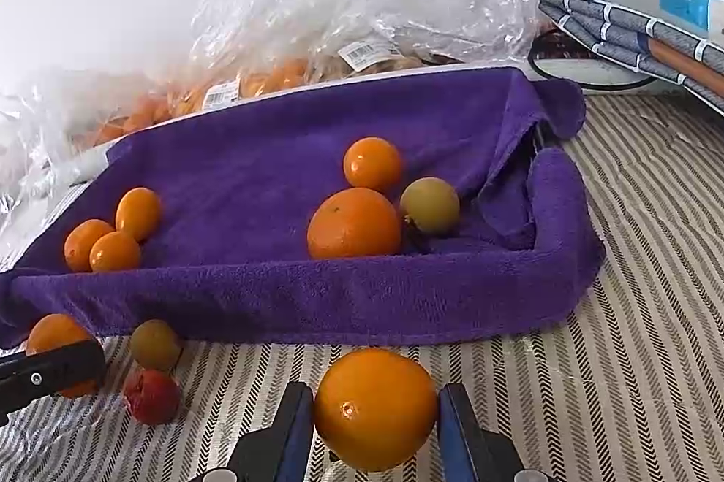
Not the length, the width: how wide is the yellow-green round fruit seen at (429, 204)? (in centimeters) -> 2.8 cm wide.
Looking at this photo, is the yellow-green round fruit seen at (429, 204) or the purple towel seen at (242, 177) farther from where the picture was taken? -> The purple towel.
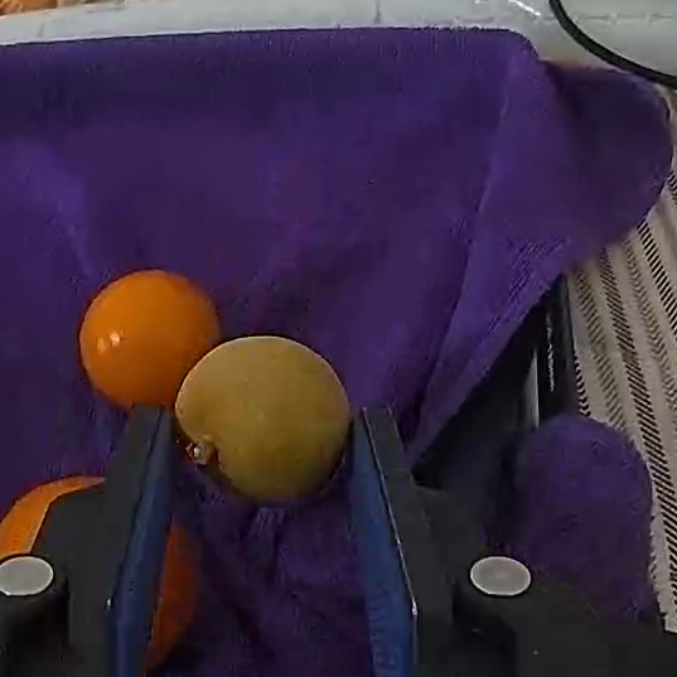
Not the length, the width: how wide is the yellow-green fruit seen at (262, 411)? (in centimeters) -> 2.6 cm wide.
